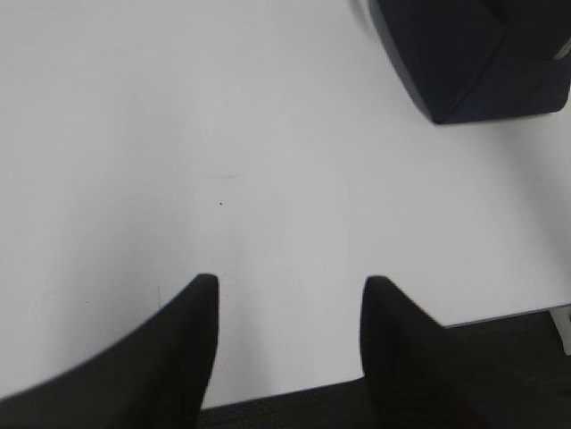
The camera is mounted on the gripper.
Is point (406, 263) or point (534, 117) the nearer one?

point (406, 263)

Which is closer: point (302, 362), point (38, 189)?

point (302, 362)

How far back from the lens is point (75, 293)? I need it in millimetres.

roughly 339 mm

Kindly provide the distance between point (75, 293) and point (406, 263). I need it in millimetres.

roughly 263 mm

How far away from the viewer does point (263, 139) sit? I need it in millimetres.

roughly 420 mm

